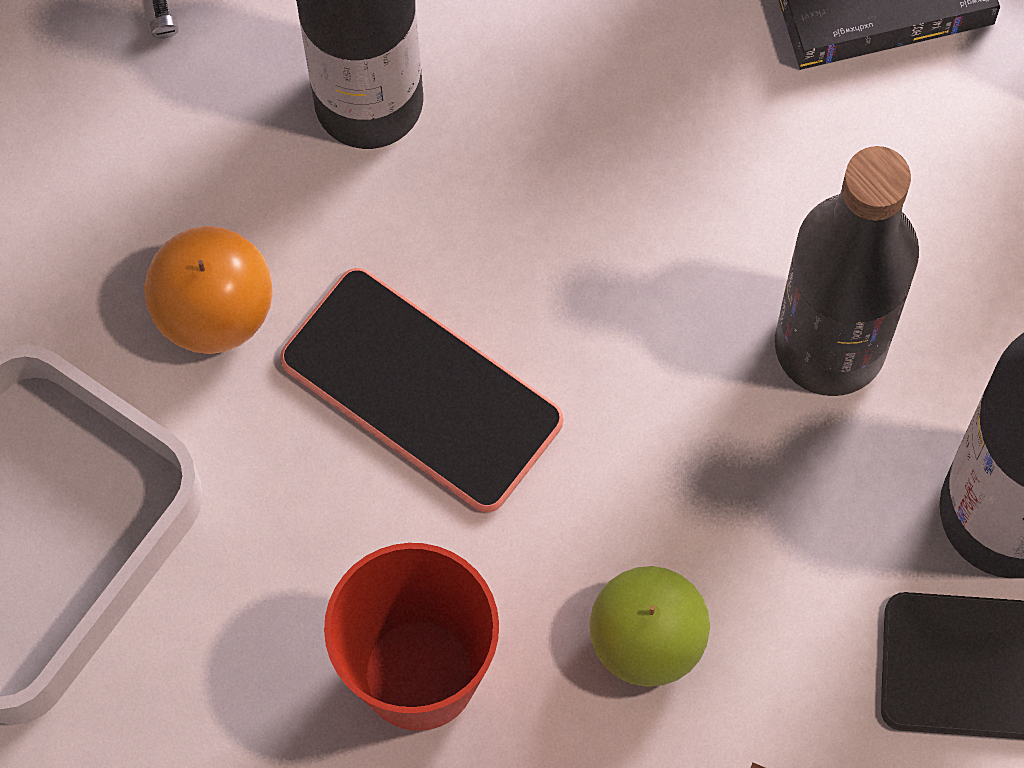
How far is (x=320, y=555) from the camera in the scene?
1.56 metres

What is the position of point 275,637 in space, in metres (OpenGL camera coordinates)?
(-0.122, -0.130, -1.551)

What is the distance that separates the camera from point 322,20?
4.922 feet

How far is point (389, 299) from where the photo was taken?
63.00 inches

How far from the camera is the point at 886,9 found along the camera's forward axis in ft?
5.36

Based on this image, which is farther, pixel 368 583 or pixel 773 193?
pixel 773 193

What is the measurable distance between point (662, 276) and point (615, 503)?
12.9 centimetres

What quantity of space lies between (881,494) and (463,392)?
225mm

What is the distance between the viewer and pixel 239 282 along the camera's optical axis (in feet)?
5.09

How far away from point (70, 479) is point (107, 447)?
26 millimetres

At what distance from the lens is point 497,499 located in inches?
61.61

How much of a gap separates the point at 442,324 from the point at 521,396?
5.8 centimetres

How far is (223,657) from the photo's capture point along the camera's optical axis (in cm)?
154.8

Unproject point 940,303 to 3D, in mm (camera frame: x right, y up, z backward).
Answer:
(228, 43, -1606)

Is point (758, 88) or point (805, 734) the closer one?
point (805, 734)

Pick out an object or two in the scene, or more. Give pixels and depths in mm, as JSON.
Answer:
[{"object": "phone", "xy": [422, 389], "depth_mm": 1584}, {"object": "bottle", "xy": [849, 278], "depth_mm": 1444}]

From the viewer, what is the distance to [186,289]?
1.55 meters

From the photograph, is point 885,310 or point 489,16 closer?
point 885,310
